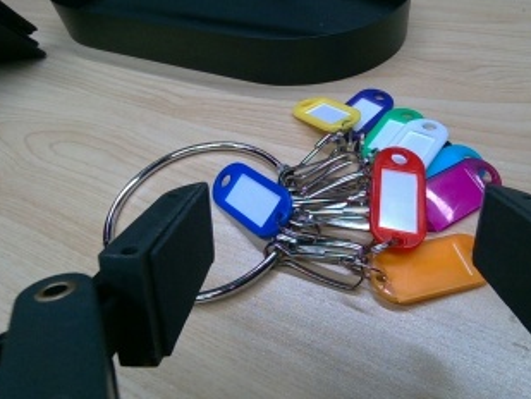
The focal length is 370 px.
A grasp on the blue key tag at <255, 200> requires a jaw opening of about 2 centimeters.
The camera sees the blue key tag at <255, 200> at a depth of 15 centimeters.
The camera sees the black oval tray at a depth of 24 centimeters.
